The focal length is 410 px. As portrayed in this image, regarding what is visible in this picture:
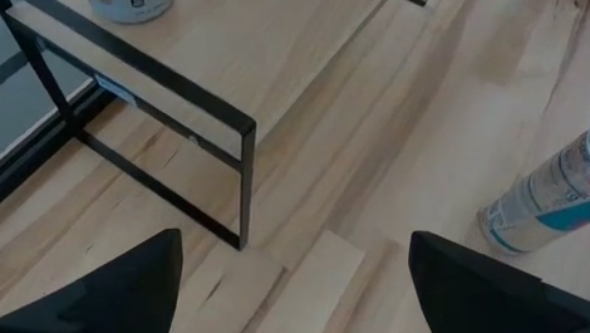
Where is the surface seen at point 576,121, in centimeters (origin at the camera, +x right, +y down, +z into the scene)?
(31.3, -5.0, 47.2)

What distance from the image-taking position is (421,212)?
15.35 inches

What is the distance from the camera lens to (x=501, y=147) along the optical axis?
441mm

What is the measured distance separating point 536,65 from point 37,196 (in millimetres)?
565

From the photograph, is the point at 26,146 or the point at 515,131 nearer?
the point at 26,146

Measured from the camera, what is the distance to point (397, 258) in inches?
14.33

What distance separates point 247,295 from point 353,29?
0.221 m

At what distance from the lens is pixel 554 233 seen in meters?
0.326

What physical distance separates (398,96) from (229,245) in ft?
0.823

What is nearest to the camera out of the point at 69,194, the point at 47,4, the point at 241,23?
the point at 47,4

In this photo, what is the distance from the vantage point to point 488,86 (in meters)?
0.483

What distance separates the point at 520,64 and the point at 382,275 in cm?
32.9

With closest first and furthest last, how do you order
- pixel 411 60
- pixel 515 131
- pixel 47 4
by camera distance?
pixel 47 4
pixel 515 131
pixel 411 60

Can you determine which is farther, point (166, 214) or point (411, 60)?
point (411, 60)

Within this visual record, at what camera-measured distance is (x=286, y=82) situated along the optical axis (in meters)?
0.256

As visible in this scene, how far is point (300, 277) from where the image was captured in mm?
344

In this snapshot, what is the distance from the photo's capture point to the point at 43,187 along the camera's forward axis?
35.4 cm

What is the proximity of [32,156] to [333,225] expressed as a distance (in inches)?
11.06

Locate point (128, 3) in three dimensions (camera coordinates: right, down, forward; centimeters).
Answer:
(-10.4, -10.1, 24.9)

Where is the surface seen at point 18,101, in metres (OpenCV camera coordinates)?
(-0.969, -0.229, 1.362)

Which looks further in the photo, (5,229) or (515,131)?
(515,131)

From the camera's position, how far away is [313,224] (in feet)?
1.214

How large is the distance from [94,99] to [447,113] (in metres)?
0.369
